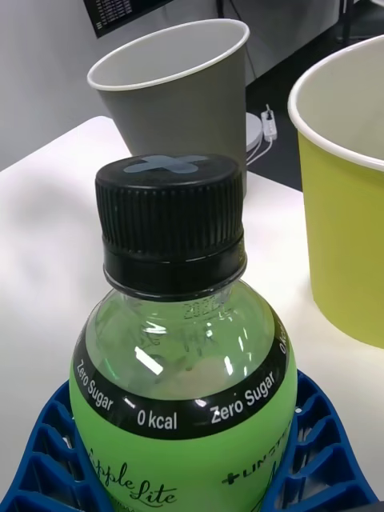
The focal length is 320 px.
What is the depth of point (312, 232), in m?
0.281
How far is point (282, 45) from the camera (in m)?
2.532
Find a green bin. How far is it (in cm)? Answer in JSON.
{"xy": [352, 224], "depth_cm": 21.4}
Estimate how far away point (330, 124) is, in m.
0.276
